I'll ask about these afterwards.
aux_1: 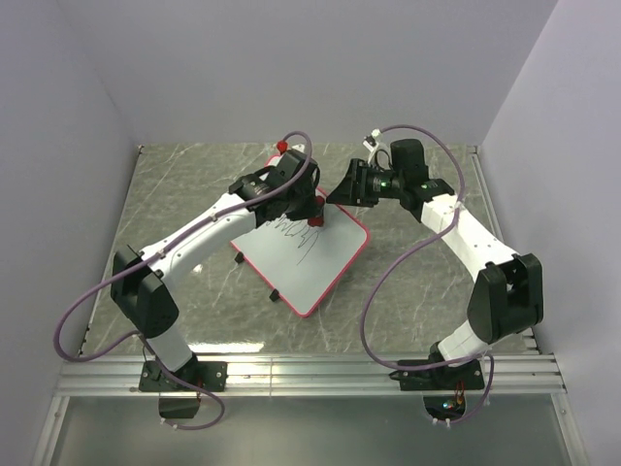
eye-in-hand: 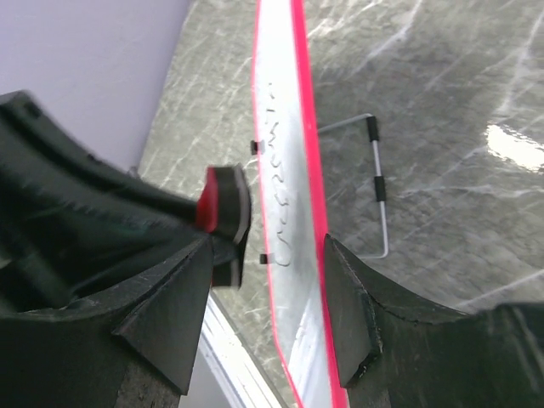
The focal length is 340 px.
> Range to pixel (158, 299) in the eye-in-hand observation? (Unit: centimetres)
Pixel (158, 299) in the eye-in-hand observation appears at a camera distance of 8.3 cm.
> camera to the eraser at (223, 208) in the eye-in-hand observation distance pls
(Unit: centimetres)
The eraser at (223, 208) in the eye-in-hand observation sits 15.3 cm from the camera.
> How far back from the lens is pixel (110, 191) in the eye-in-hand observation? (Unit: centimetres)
The range from the camera to pixel (110, 191) in the eye-in-hand observation is 15.7 cm.
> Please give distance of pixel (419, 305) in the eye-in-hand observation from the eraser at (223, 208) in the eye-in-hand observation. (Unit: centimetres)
From pixel (419, 305) in the eye-in-hand observation to the eraser at (223, 208) in the eye-in-hand observation it is 9.9 cm.
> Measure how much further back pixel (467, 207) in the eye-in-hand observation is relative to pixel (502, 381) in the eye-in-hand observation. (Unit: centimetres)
Seen from the camera, pixel (467, 207) in the eye-in-hand observation lies further off than pixel (502, 381) in the eye-in-hand observation by about 25.5 cm.
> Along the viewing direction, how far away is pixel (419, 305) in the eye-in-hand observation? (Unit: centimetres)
The distance between the lens and pixel (419, 305) in the eye-in-hand observation is 7.4 cm.
